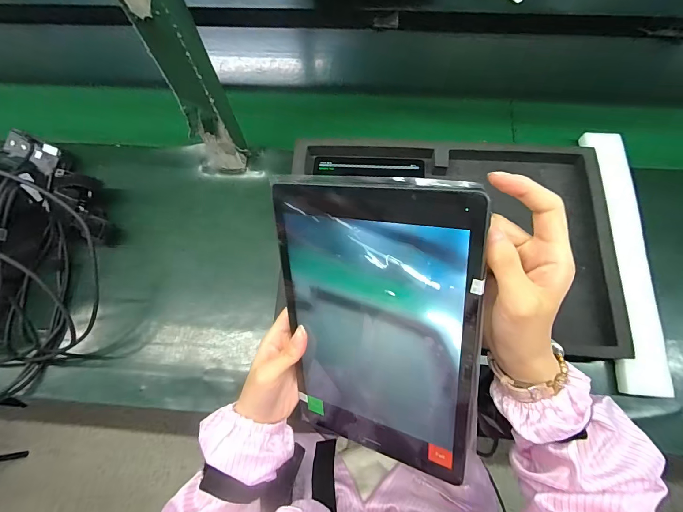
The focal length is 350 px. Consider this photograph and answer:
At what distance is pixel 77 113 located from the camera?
77.1 cm

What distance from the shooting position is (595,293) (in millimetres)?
449

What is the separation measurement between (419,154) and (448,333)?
1.100 feet

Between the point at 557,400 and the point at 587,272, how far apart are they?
26.8 centimetres

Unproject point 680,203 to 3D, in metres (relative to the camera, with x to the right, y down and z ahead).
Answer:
(0.507, -0.078, 0.523)

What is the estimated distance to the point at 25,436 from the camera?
109.2cm

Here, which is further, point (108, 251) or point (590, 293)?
point (108, 251)

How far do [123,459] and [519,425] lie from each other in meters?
1.172

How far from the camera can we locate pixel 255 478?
33.2cm

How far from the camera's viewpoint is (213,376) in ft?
1.483

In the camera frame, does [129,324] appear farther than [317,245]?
Yes

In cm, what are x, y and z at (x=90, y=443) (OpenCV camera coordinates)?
(-75.2, 56.2, 104.7)

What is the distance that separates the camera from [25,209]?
484mm

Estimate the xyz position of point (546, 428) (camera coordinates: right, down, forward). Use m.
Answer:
(0.156, 0.131, 0.265)

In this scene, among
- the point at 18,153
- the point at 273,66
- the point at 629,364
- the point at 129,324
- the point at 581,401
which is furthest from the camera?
the point at 273,66

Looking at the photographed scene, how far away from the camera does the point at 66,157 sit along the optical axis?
538mm

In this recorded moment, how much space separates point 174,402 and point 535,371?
408 mm

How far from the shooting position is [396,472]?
0.483 m

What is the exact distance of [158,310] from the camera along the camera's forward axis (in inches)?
19.08

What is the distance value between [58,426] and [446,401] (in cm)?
132.3

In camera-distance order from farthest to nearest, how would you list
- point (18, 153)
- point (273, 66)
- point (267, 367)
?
point (273, 66)
point (18, 153)
point (267, 367)

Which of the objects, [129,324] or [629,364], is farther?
[129,324]

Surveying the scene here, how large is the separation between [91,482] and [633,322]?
136.0 centimetres
